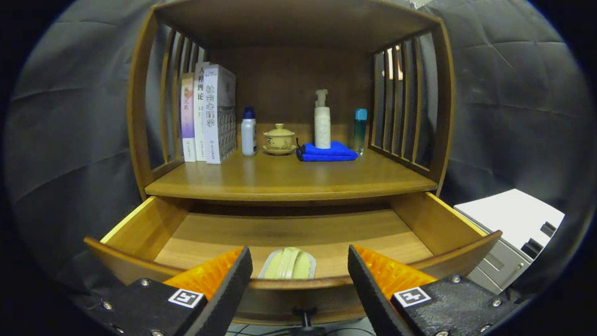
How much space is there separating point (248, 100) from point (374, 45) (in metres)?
0.423

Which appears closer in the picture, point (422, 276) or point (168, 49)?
point (422, 276)

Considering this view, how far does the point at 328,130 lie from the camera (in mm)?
541

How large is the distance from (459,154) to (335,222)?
973 millimetres

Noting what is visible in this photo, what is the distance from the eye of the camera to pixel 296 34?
0.422 m

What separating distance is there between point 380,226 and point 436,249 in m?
0.138

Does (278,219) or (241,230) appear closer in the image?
(241,230)

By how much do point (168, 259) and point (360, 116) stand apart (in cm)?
58.0

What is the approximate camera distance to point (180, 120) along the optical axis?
15.72 inches

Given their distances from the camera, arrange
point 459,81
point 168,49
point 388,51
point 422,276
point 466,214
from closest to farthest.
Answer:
1. point 422,276
2. point 168,49
3. point 466,214
4. point 388,51
5. point 459,81

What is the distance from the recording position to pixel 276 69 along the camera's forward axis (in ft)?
1.793

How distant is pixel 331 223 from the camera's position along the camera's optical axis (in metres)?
0.408

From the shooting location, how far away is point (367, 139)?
64.6 cm

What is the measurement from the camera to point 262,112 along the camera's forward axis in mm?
588

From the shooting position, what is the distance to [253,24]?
1.151 ft

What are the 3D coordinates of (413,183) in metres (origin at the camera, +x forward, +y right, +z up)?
(0.340, 0.215, -0.033)

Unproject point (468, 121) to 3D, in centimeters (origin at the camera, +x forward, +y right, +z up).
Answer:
(79.3, 91.9, 27.9)
